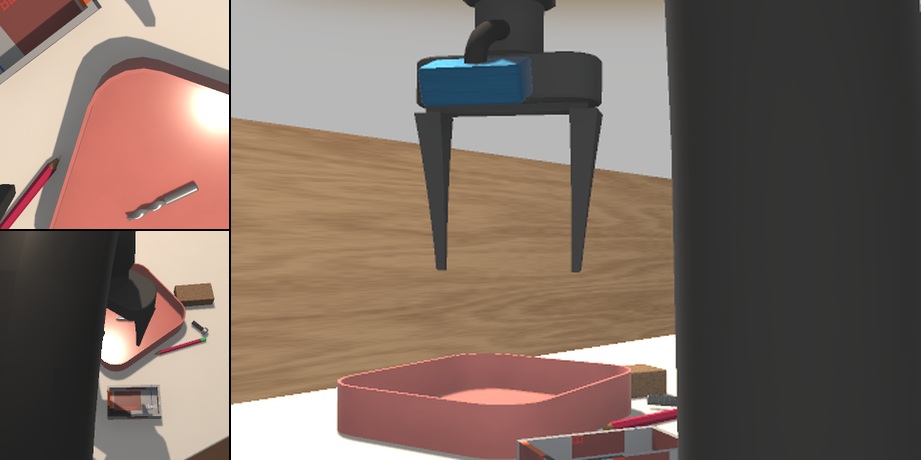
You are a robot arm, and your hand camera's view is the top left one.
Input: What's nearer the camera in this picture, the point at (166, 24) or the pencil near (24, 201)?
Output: The point at (166, 24)
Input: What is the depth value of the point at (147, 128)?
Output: Around 249 millimetres
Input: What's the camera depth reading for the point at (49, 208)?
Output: Around 286 millimetres
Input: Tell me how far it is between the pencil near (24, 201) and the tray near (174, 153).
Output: Around 132 millimetres
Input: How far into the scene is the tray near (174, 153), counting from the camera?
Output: Around 256 millimetres
